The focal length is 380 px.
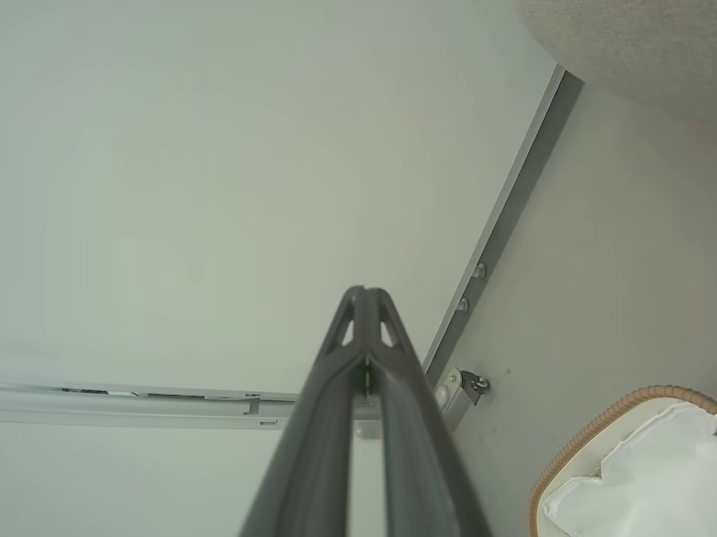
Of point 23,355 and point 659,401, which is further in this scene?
point 23,355

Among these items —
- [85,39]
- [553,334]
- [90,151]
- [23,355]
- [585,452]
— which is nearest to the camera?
[585,452]

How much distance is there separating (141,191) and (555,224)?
28.15 inches

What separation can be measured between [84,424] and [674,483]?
92.7cm

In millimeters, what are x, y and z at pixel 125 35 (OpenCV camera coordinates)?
(-318, -318, 489)

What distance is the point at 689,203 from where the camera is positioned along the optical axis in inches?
17.94

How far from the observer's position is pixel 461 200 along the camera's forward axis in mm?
709

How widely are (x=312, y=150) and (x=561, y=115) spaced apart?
18.22 inches

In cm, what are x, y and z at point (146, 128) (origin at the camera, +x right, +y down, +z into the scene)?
(-32.2, -21.3, 55.5)

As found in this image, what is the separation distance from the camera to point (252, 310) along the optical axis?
0.771m

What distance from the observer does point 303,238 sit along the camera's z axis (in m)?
0.705

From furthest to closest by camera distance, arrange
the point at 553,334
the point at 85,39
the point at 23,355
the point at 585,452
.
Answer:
the point at 23,355 > the point at 553,334 > the point at 85,39 > the point at 585,452

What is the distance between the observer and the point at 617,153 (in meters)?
0.563

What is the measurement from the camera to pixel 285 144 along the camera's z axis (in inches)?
24.00

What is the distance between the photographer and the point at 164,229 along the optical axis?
64.4cm

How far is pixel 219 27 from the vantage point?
1.672 ft

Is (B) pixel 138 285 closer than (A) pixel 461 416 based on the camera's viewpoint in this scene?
Yes

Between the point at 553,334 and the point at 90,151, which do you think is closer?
the point at 90,151

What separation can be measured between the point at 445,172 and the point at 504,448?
1.788 feet

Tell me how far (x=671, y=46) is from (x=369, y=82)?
444mm

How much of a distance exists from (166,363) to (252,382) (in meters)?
0.192

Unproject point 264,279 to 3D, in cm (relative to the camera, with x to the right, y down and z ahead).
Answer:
(-18.6, 2.2, 73.8)

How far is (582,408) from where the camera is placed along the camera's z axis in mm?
572
